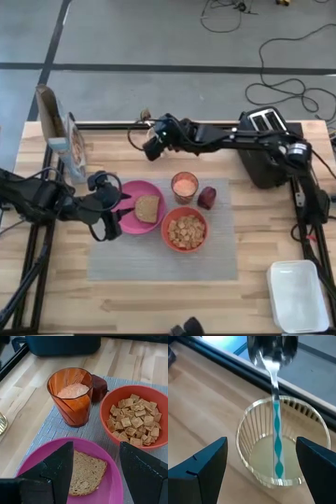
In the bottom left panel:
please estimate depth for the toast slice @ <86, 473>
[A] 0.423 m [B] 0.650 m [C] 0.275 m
C
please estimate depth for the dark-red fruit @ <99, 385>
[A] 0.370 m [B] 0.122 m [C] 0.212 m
A
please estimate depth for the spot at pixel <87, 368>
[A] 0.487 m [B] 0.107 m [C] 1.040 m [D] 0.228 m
A
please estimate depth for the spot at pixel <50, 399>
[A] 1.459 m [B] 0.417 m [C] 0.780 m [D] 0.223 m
B
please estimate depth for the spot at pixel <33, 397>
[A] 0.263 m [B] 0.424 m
B
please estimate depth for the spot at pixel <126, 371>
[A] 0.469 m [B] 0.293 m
A
